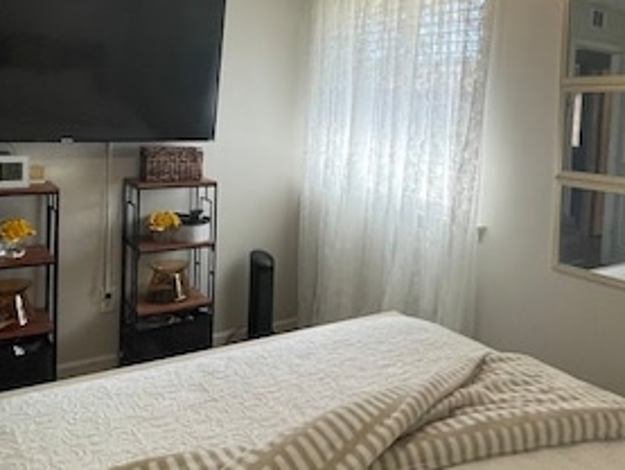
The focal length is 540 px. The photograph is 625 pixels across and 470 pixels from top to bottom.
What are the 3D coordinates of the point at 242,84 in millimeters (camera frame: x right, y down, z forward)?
(-401, -887, 3022)

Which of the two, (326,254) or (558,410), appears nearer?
(558,410)

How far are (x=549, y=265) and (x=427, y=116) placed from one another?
805 millimetres

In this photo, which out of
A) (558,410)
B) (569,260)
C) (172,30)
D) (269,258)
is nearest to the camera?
(558,410)

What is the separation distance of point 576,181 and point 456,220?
0.52 metres

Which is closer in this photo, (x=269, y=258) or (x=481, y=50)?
(x=481, y=50)

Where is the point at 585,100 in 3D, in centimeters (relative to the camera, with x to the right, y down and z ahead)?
(101, -51, 190)

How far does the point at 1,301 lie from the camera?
246cm

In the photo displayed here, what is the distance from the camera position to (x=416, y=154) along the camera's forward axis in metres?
2.45

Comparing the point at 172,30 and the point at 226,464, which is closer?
the point at 226,464

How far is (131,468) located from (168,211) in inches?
82.0

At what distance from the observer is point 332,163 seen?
2965 mm

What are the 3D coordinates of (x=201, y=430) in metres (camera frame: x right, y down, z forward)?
(-0.22, 0.37, 1.23)

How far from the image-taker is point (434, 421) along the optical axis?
4.02 ft

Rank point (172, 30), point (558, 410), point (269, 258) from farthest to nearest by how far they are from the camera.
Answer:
point (269, 258), point (172, 30), point (558, 410)

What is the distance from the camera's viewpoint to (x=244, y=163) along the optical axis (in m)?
3.14

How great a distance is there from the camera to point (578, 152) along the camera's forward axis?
194cm

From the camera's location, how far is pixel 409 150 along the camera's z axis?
2472mm

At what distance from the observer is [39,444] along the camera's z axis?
1178 millimetres

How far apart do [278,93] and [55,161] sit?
1251 millimetres

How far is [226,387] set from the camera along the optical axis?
1401 millimetres

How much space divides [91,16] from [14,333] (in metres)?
1.39

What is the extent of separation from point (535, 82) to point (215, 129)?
167cm
